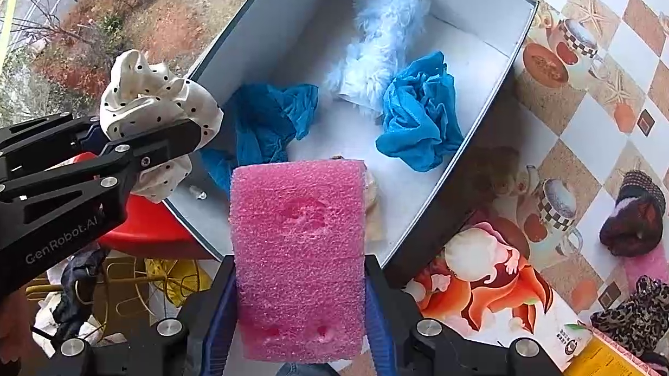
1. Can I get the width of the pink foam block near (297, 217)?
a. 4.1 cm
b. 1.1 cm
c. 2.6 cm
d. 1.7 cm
a
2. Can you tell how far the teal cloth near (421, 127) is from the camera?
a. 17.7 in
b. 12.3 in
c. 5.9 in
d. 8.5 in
d
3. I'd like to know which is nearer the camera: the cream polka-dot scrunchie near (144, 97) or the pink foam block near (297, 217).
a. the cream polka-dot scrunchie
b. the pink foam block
b
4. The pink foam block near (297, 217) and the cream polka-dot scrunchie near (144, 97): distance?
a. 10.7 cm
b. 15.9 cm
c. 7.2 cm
a
